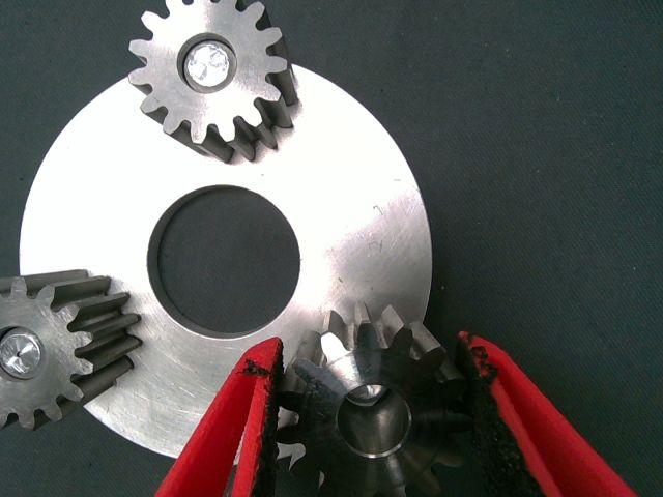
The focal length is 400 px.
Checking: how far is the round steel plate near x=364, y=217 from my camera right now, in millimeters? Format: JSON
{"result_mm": 131}
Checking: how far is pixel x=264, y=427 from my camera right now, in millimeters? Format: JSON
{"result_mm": 70}
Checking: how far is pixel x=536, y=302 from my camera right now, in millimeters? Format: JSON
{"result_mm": 140}
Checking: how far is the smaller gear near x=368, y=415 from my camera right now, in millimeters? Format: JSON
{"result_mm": 87}
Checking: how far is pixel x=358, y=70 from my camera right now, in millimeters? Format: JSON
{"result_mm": 138}
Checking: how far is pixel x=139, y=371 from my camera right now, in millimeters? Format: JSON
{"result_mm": 133}
